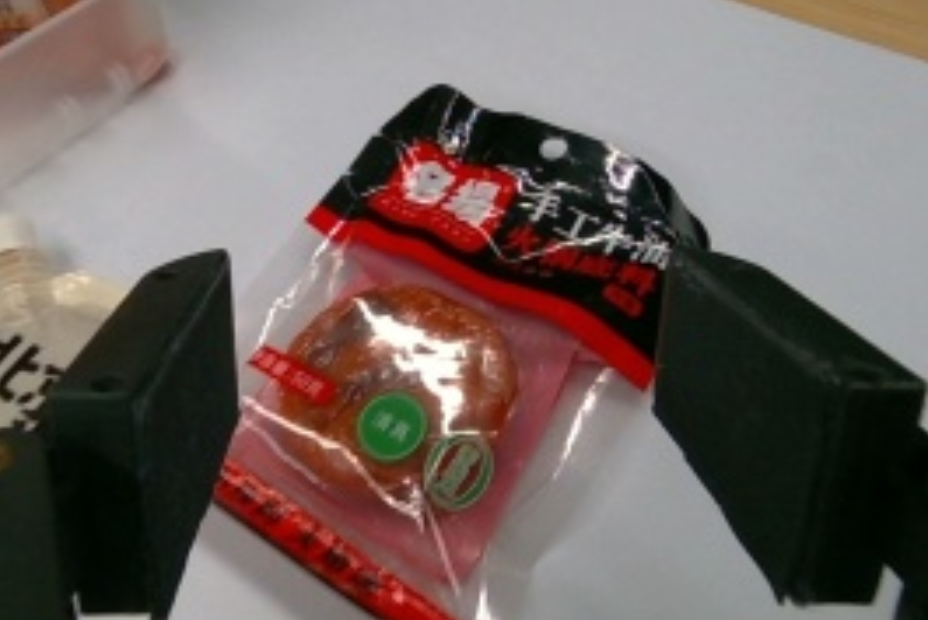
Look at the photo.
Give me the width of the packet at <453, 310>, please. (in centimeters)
~11.6 centimeters
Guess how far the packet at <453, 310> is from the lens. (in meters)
~0.205 meters
